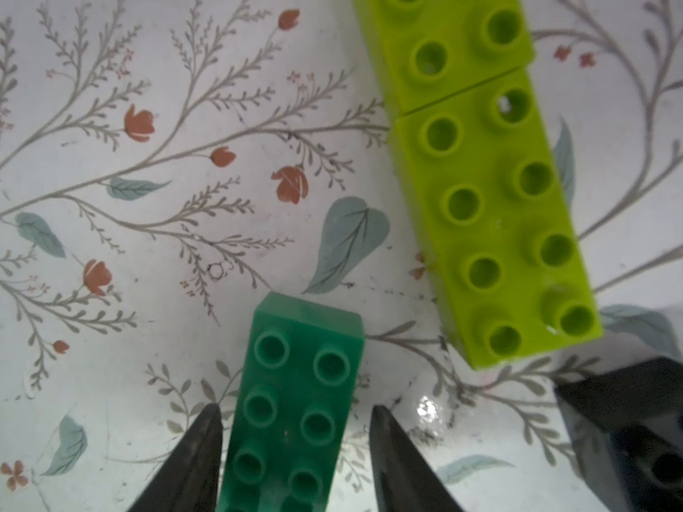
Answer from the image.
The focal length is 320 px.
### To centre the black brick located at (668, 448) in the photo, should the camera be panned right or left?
right

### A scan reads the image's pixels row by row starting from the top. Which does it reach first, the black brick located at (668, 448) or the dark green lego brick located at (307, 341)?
the dark green lego brick

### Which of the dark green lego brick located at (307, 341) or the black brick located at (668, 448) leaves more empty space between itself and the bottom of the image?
the dark green lego brick

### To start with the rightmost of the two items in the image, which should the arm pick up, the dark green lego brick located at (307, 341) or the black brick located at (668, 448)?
the black brick

